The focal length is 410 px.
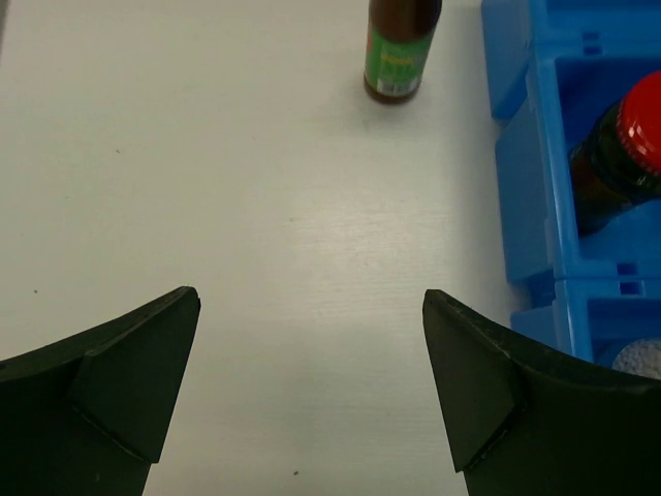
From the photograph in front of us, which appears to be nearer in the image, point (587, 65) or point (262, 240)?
point (587, 65)

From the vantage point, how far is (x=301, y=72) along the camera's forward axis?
39.0 centimetres

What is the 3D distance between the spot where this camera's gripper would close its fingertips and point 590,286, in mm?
171

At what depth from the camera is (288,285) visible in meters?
0.346

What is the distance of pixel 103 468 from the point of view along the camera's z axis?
0.089m

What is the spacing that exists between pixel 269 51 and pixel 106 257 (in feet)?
0.819

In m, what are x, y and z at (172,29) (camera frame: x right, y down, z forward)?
(-0.153, -0.227, 0.410)

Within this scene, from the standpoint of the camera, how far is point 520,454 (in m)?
0.075

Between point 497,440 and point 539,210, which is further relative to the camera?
point 539,210

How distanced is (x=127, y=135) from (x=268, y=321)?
226mm

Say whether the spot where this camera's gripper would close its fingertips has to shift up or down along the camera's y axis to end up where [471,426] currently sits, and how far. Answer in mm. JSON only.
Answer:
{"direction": "down", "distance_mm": 26}

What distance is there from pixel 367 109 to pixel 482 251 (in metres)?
0.167

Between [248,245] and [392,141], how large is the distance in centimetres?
16.1

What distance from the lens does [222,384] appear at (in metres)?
0.332

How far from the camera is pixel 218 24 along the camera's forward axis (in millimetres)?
408

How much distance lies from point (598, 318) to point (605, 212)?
98 mm

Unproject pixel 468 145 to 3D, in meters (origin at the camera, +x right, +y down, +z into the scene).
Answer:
(0.131, -0.096, 0.364)

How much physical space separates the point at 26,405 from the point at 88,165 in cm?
37.6

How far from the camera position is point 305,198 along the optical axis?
362mm

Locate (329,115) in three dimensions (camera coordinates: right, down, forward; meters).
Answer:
(0.007, -0.128, 0.378)

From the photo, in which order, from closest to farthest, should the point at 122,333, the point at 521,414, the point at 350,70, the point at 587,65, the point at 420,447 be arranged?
the point at 521,414
the point at 122,333
the point at 587,65
the point at 420,447
the point at 350,70

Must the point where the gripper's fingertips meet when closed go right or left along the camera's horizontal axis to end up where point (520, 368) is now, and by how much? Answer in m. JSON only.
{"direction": "right", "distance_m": 0.043}

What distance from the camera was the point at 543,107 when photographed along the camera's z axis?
250mm

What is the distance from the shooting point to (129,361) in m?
0.100

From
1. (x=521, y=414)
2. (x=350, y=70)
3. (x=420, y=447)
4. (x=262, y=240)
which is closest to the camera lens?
(x=521, y=414)

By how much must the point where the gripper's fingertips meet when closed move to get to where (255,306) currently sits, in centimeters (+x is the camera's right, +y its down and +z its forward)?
(-5.2, 2.9, 19.5)

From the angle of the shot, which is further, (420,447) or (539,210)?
(420,447)
